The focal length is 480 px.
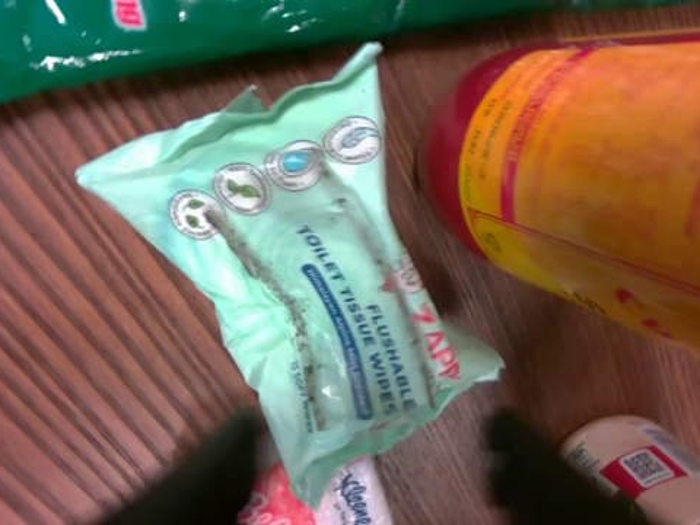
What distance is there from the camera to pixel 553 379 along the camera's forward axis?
193 mm

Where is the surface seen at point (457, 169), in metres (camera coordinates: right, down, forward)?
(0.027, -0.023, 0.116)

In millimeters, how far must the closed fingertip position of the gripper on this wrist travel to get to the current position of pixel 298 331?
46

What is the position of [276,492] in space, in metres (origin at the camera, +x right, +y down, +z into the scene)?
(-0.024, 0.076, 0.158)

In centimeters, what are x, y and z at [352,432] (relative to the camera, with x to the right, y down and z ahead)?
(0.1, 5.0, 14.0)

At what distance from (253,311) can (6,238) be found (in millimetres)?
80

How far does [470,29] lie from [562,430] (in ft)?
0.549

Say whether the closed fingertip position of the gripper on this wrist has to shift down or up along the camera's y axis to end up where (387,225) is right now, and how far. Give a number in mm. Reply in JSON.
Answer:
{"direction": "up", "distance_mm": 44}

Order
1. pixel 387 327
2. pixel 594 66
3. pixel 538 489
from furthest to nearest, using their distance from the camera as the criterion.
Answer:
1. pixel 387 327
2. pixel 594 66
3. pixel 538 489

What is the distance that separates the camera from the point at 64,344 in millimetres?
160

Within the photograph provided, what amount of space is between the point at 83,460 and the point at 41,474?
0.049ft

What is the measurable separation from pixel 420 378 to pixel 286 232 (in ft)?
0.184

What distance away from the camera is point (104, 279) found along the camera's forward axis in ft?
0.511

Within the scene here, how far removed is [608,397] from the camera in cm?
20.1

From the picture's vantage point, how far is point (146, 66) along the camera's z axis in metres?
0.129

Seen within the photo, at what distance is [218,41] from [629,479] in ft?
0.659

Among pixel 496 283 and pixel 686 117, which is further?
pixel 496 283

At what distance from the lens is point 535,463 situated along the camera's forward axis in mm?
67

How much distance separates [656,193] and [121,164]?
0.400 feet

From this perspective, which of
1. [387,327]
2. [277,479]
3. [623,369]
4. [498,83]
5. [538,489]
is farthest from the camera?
[623,369]

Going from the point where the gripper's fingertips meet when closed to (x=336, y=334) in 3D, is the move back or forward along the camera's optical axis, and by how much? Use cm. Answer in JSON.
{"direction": "forward", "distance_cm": 3.6}

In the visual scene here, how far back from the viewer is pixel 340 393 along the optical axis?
0.445 feet

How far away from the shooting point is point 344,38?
0.458 ft

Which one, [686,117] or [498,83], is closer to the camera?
[686,117]

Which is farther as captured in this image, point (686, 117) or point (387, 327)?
point (387, 327)

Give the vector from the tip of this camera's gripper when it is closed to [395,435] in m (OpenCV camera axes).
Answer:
(0.009, 0.019, 0.049)

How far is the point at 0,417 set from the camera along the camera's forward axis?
0.164 m
